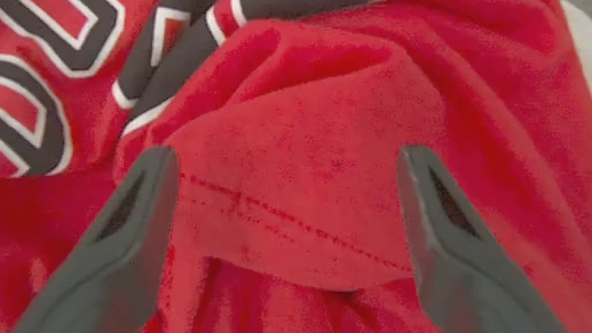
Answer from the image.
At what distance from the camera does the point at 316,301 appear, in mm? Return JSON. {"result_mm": 149}
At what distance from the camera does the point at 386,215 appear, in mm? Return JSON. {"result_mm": 130}
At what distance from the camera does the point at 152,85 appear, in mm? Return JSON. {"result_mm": 147}
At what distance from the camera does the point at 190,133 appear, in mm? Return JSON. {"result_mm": 132}
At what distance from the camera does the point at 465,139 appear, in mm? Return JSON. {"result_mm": 147}
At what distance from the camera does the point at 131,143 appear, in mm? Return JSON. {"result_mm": 146}
